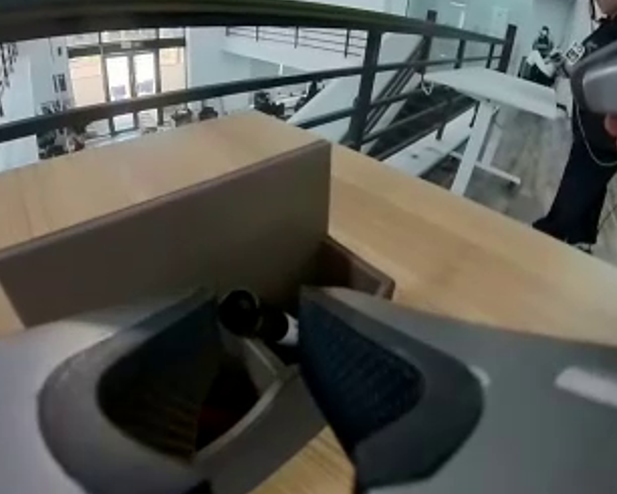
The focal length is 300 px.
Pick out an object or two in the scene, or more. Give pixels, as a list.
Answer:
- holder [164, 238]
- pen [259, 323]

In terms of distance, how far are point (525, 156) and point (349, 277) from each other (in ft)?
10.166

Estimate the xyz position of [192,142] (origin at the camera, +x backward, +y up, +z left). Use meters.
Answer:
(-0.469, 0.172, 0.197)

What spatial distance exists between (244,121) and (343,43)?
5.617m

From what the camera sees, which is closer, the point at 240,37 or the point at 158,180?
the point at 158,180

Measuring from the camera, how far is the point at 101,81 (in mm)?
4707

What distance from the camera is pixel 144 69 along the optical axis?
5132 millimetres

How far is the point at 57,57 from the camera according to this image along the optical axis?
3729 mm

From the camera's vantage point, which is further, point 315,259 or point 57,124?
point 57,124

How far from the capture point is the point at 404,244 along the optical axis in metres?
0.334

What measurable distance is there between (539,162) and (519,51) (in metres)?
4.097

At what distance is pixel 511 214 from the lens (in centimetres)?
173.8

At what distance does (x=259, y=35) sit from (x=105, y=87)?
357.9 centimetres

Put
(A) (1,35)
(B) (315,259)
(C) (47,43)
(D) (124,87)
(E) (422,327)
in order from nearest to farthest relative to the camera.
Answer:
(E) (422,327) → (B) (315,259) → (A) (1,35) → (C) (47,43) → (D) (124,87)

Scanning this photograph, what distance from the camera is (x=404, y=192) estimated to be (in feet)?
1.360

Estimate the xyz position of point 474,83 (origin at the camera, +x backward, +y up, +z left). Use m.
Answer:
(-1.136, 0.657, -0.757)

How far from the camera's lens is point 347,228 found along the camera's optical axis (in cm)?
34.3

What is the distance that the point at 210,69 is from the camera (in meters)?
5.807
